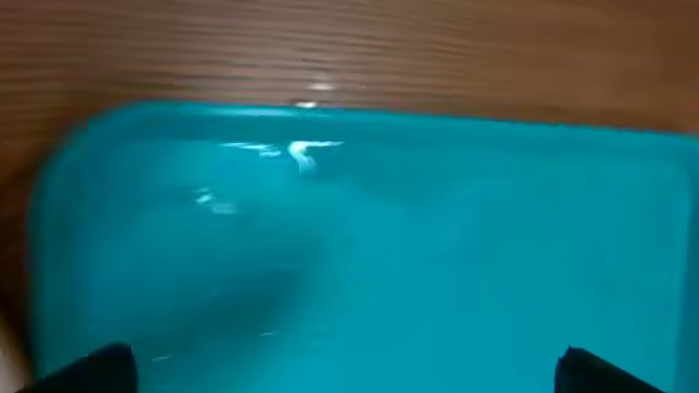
sensor-to-pixel 477,151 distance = 24.3 centimeters
pixel 281,304 depth value = 21.1 centimeters
pixel 281,304 to pixel 106,137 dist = 10.7 centimeters
depth at pixel 543,79 = 25.9 centimeters
pixel 477,151 ↔ pixel 590,128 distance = 7.9 centimeters
distance between pixel 634,62 and pixel 543,79 = 7.8 centimeters
pixel 106,137 distance from lens = 17.5 centimeters
